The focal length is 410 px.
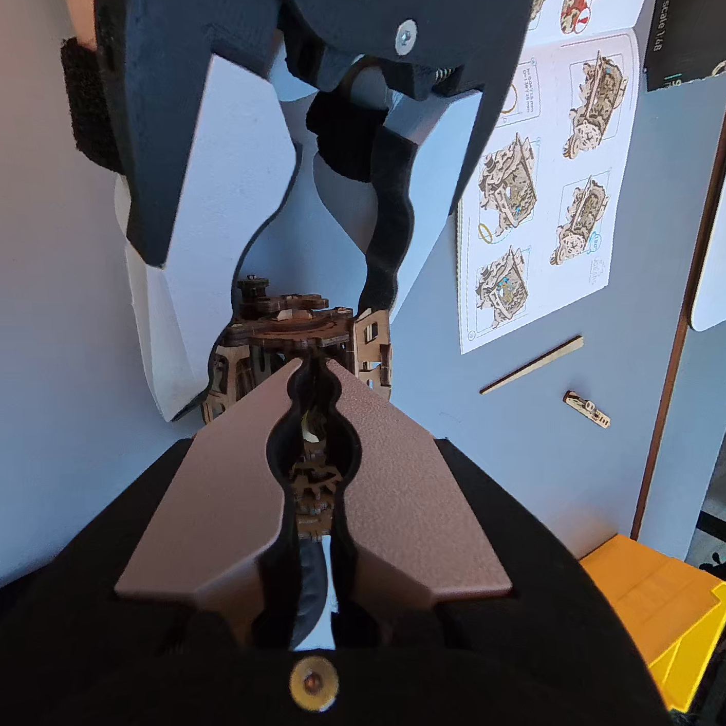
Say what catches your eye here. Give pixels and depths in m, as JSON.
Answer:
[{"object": "model", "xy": [281, 330], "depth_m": 0.139}, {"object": "yellow bin", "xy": [649, 613], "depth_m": 0.392}, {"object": "instruction booklet", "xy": [548, 170], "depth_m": 0.266}, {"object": "thin wooden stick", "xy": [532, 365], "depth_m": 0.314}]

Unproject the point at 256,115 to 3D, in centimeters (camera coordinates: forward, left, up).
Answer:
(8.3, 2.2, 4.7)

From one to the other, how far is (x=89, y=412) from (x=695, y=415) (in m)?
0.60

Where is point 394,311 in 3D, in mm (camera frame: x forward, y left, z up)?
(174, -11, 19)

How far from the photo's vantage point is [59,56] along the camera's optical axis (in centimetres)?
13.5

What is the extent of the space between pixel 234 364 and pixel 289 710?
106mm

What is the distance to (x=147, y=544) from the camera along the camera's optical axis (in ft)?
0.21

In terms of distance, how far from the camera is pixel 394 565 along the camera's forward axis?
66mm

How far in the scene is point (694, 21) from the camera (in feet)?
0.88

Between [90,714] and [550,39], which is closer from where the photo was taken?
[90,714]

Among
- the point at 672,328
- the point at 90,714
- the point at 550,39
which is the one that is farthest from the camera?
the point at 672,328

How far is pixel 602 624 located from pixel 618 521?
51.7 centimetres

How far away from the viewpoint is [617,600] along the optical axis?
41.0 centimetres

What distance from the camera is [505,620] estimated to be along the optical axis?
6.0 cm

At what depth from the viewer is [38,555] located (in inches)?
6.46

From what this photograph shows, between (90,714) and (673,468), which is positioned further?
(673,468)

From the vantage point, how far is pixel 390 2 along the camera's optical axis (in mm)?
85

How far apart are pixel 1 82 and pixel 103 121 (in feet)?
0.28
